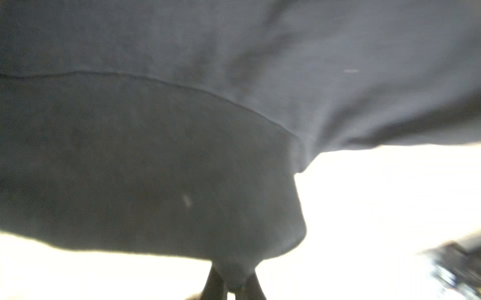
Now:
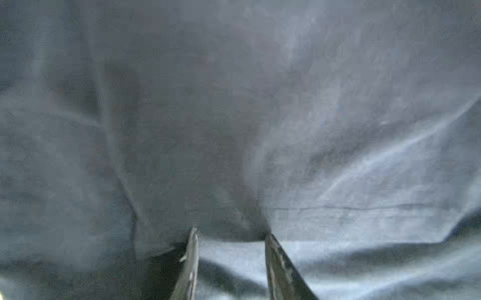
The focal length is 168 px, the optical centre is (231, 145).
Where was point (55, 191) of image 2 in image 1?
out of view
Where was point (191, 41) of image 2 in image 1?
out of view
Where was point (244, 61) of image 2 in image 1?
out of view
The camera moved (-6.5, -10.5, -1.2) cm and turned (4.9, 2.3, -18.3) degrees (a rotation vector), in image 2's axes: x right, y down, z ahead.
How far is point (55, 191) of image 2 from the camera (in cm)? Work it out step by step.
Match in image 1: out of view, so can't triangulate
Depth by eye: about 7.7 cm
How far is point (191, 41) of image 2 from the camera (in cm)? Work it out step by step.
Match in image 1: out of view, so can't triangulate
Depth by eye: about 6.5 cm
